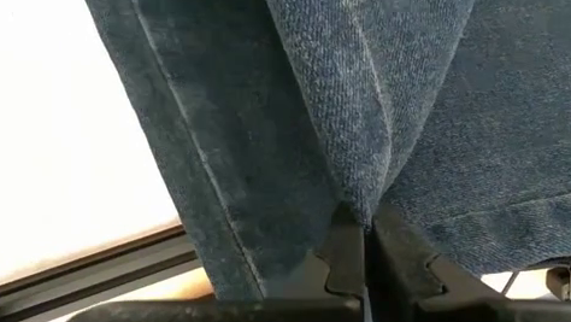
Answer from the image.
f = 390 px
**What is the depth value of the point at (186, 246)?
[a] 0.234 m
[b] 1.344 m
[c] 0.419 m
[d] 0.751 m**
[a]

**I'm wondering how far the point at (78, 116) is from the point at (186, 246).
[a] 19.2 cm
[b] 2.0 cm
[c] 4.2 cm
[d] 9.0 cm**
[d]

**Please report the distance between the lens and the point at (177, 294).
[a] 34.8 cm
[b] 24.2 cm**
[b]

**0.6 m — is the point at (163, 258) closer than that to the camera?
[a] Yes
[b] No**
[a]

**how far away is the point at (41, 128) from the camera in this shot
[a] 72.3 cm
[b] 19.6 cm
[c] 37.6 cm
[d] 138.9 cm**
[b]

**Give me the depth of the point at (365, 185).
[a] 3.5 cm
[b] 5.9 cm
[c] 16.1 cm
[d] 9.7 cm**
[d]

